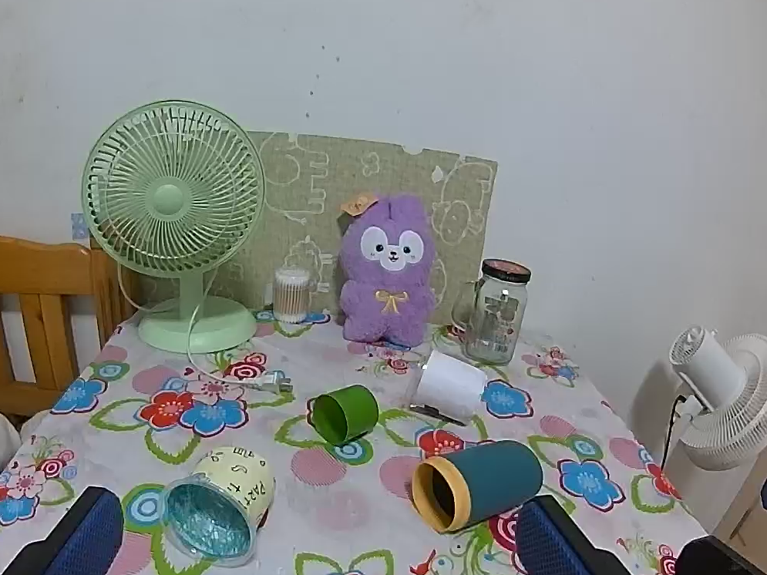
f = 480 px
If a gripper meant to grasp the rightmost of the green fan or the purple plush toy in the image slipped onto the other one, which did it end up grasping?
The green fan
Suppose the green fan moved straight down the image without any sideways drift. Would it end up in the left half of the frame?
Yes
